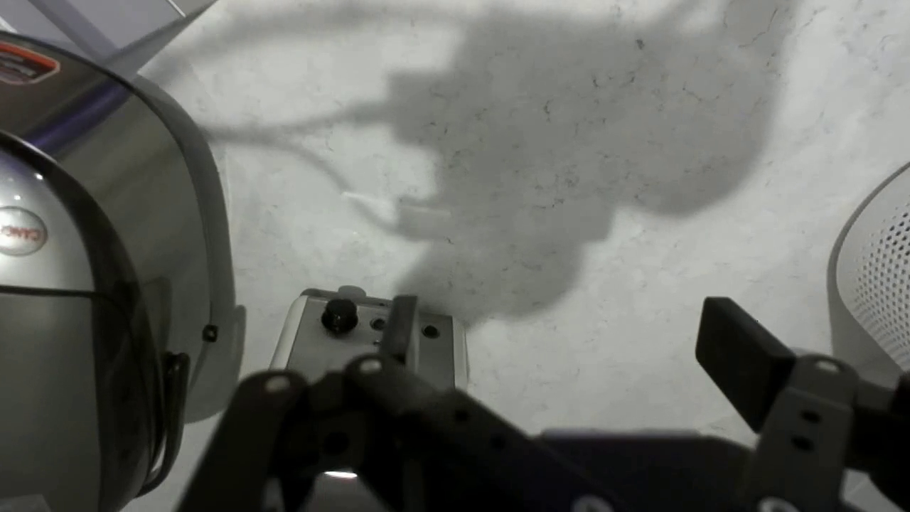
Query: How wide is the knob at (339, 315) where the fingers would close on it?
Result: Somewhere near 0.028 m.
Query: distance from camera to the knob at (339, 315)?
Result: That's 0.420 m.
